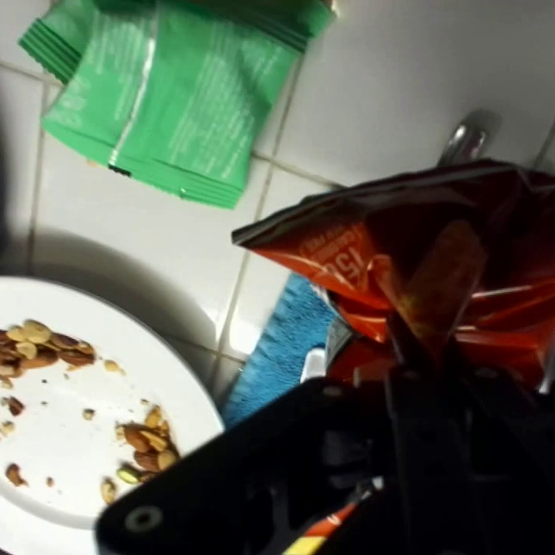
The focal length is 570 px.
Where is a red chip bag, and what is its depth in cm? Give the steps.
Position in the image: (461, 245)
Edges: (426, 348), (477, 162)
Size in the image = √((477 − 426)² + (348 − 162)²) = 193 px
True size ≈ 5.2 cm
Distance from the camera = focal length × true size ÷ size in the image = 570 × 5.2 ÷ 193 = 15.4 cm
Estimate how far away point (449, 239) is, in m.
0.14
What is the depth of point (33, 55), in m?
0.24
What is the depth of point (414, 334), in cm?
14.0
